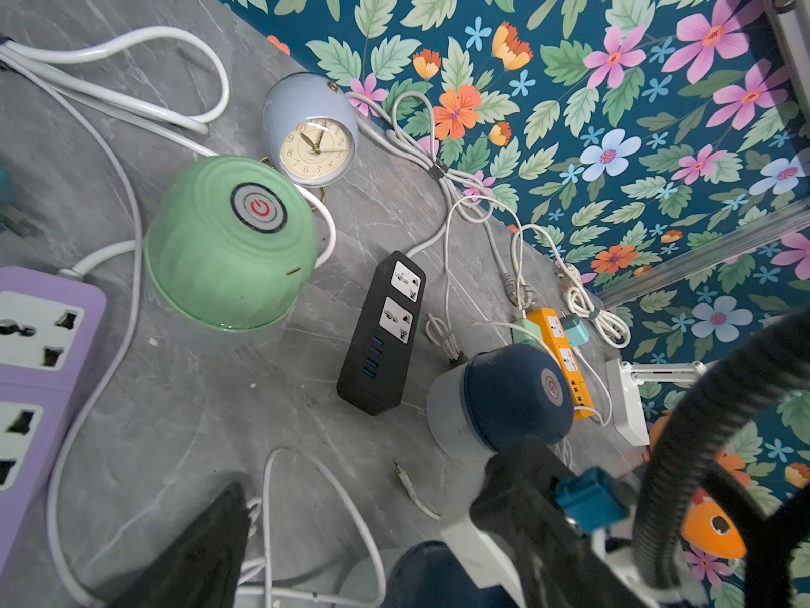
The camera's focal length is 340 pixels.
> If the black power strip and the round grey button at x=261, y=212 swapped places, would the black power strip end up closer to the camera than it is now?
a: yes b: no
a
> Want the round grey button at x=261, y=212 farther from the image centre? Push it from which side, right or left?
a: left b: right
b
